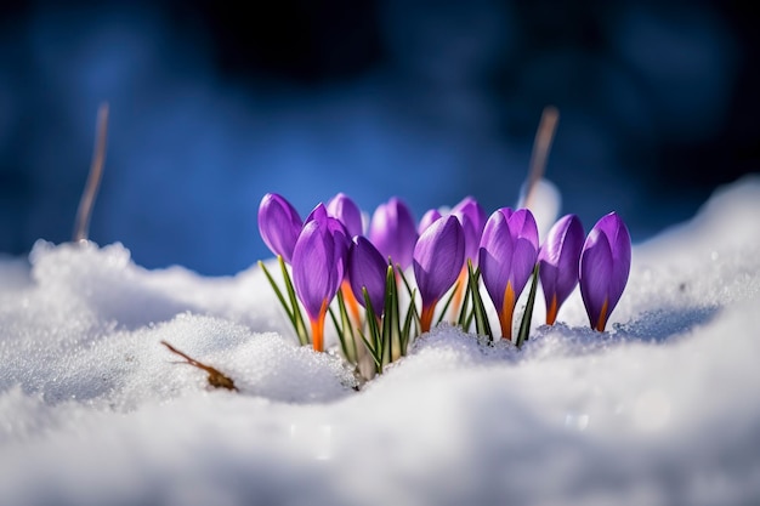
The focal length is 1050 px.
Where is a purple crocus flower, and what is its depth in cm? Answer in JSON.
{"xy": [508, 260], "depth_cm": 41.6}
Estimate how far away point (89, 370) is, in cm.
42.0
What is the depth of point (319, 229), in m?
0.412
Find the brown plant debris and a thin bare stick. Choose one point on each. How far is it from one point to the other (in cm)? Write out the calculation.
Brown plant debris: pixel (210, 370), depth ≈ 38.1 cm
Thin bare stick: pixel (92, 177), depth ≈ 51.8 cm
Difference across the image ≈ 11.3 cm
Depth difference = 51.8 − 38.1 = 13.7 cm
Distance = √(difference across the image² + depth difference²) = √(11.3² + 13.7²) = 17.8 cm
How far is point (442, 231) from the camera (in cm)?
41.4
